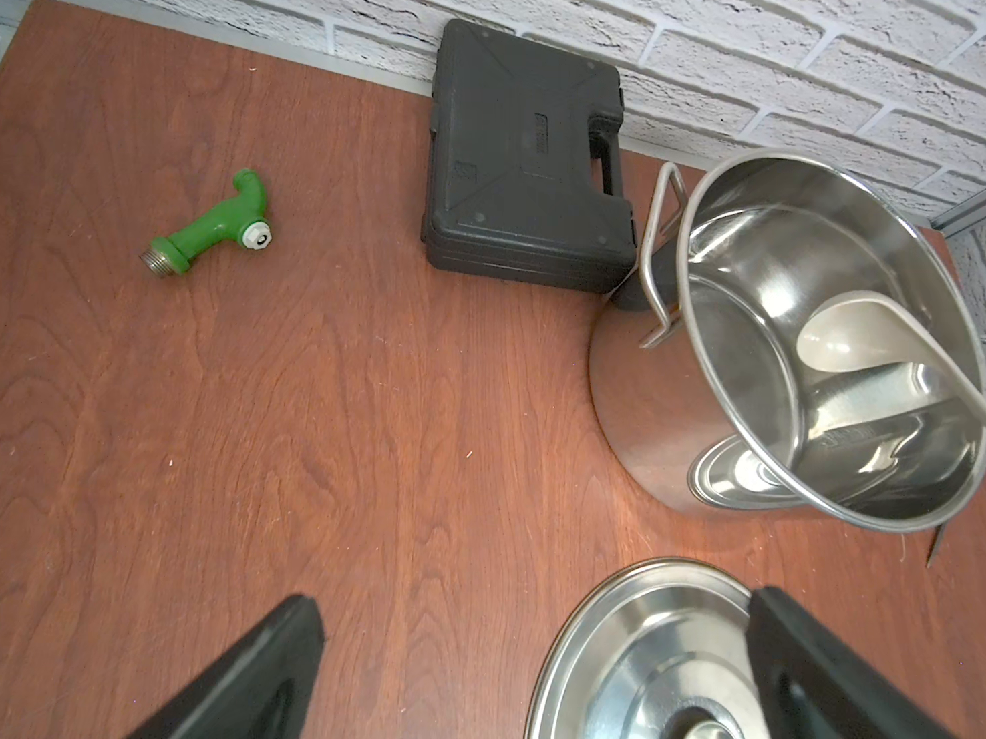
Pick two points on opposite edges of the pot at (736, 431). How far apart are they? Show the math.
Real size ≈ 25.0 cm
Edges: (780, 508), (812, 159)
Size in pixels = √((812 − 780)² + (508 − 159)²) = 350 px
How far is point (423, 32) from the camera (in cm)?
45.3
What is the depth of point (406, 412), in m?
0.364
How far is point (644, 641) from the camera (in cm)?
35.6
